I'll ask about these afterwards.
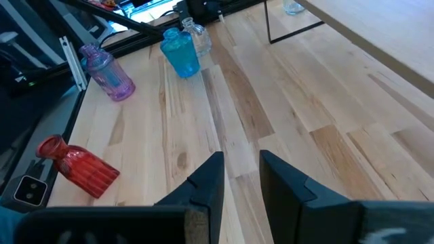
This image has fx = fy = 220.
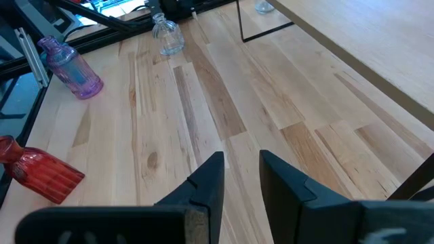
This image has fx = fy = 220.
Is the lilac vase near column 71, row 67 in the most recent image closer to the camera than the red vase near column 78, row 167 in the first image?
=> nope
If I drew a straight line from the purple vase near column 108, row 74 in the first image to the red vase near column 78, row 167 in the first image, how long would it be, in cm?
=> approx. 23.3 cm
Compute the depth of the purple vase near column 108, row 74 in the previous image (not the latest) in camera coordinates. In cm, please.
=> approx. 47.4 cm
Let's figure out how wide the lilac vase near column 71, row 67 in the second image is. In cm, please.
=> approx. 6.2 cm
